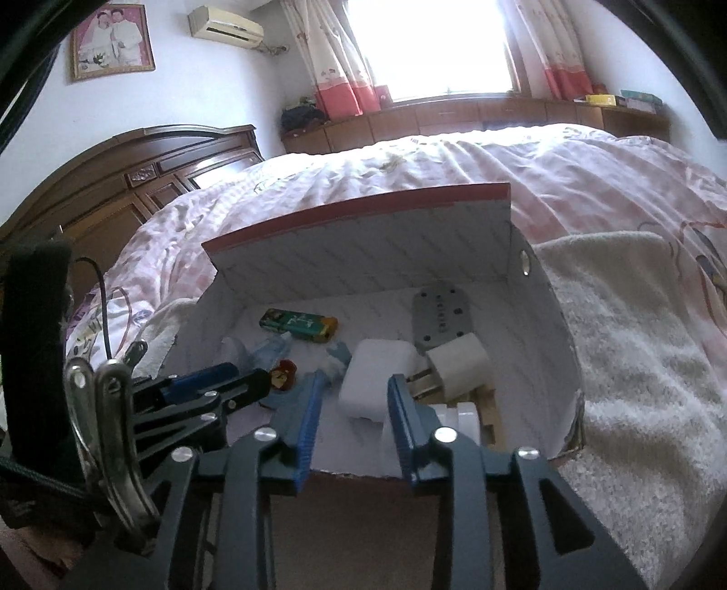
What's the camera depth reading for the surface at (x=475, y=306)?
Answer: 199 millimetres
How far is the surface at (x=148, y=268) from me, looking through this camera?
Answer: 500 millimetres
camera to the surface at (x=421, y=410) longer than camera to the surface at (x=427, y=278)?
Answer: Nope
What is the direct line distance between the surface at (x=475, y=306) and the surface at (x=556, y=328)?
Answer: 82 millimetres
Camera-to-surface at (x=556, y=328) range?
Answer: 120 millimetres
